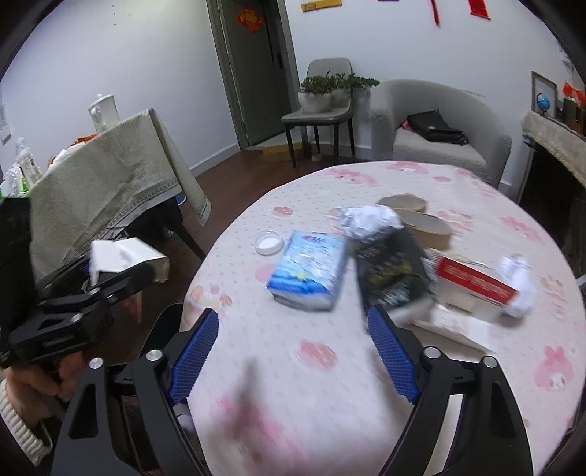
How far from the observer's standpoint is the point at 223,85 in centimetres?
179.1

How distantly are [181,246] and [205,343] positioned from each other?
1.213 metres

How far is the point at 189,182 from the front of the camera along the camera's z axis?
632 millimetres

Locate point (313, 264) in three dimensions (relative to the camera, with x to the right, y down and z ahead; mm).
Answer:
(17, 15, 185)

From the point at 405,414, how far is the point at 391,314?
0.072 m

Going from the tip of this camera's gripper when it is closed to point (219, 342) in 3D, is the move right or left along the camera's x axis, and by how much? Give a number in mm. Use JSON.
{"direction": "left", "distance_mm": 60}

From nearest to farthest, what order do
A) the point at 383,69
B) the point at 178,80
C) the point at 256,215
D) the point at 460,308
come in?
1. the point at 460,308
2. the point at 256,215
3. the point at 383,69
4. the point at 178,80

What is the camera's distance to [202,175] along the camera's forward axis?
195.1cm

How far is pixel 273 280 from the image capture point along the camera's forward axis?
7.07 inches

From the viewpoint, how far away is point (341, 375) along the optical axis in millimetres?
131

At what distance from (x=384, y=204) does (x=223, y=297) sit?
195 millimetres

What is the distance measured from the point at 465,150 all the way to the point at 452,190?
35.10 inches

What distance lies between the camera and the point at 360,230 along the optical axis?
0.183 metres

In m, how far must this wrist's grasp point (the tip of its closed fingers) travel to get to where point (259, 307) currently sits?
0.063

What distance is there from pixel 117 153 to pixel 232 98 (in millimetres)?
2003

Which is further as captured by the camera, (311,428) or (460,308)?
(460,308)

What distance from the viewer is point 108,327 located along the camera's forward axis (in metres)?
0.784

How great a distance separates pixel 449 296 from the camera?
0.141 m

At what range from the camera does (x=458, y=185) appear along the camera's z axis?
27.2 centimetres

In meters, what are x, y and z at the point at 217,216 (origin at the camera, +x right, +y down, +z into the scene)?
(-0.465, -0.189, 1.327)

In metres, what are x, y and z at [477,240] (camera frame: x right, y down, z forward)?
(0.211, -0.007, 0.194)

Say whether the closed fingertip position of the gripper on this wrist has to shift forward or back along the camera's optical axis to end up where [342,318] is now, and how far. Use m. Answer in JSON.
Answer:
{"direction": "forward", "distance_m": 0.035}

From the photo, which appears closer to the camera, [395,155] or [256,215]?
[256,215]

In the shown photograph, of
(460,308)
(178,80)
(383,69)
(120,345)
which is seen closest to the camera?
(460,308)

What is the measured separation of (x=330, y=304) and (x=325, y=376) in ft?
0.186

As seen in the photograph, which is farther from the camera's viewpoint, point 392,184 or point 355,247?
point 392,184

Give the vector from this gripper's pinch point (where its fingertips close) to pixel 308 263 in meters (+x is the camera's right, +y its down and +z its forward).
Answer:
(0.012, -0.023, 0.056)
